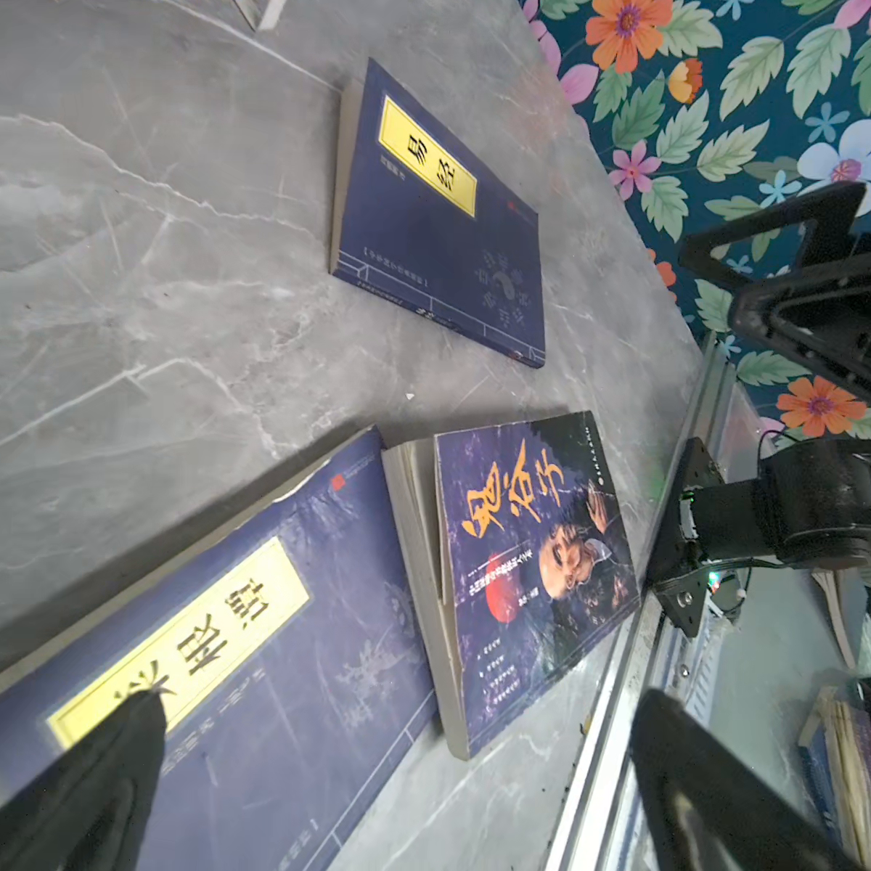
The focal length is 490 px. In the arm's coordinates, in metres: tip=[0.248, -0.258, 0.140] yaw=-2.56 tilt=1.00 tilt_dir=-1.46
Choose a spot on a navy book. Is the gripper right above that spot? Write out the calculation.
Navy book: at (276, 679)
Where the gripper would land: (217, 690)
Gap right in the image ≈ 0.024 m
Gap up in the image ≈ 0.002 m
Image right, in the arm's axes = (cos(yaw), sin(yaw)) = (cos(-2.56), sin(-2.56)) = (-0.836, -0.549)
Image up, in the arm's axes = (-sin(yaw), cos(yaw)) = (0.549, -0.836)
Move = gap right · image right + gap up · image up = 0.024 · (-0.836, -0.549) + 0.002 · (0.549, -0.836) = (-0.019, -0.015) m
Target = tip + move = (0.248, -0.258) + (-0.019, -0.015) = (0.229, -0.273) m
Distance to move = √((-0.019)² + (-0.015)²) = 0.024 m
Lined up (within 0.02 m)? 0.024 ≥ 0.02, so no
